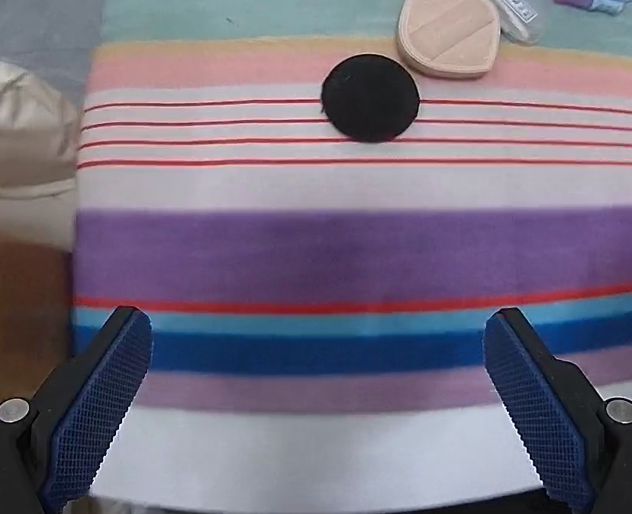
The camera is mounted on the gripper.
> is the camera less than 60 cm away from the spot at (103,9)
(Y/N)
Y.
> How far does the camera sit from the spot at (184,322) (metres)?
0.254 m from the camera.
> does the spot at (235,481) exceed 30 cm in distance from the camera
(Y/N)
N.
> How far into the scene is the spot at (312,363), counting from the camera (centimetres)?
The spot at (312,363) sits about 25.2 cm away.
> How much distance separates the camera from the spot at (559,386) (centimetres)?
I'd estimate 8.2 cm.
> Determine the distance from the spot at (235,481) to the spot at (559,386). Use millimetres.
About 217 mm apart.
